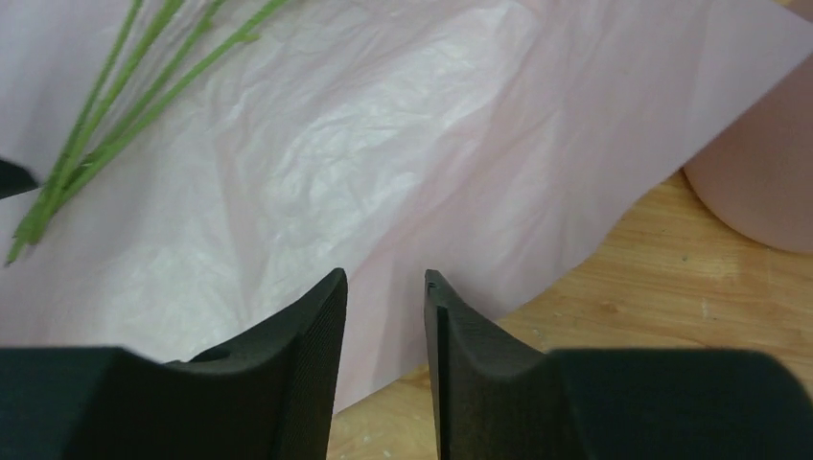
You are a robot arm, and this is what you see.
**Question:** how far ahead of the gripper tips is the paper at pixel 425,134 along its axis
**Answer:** 5.3 inches

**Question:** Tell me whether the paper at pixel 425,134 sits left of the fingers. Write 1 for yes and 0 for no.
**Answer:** 0

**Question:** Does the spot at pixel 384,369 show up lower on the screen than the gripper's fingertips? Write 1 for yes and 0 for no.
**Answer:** 1

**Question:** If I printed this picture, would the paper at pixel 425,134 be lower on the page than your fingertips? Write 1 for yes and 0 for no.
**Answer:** 0

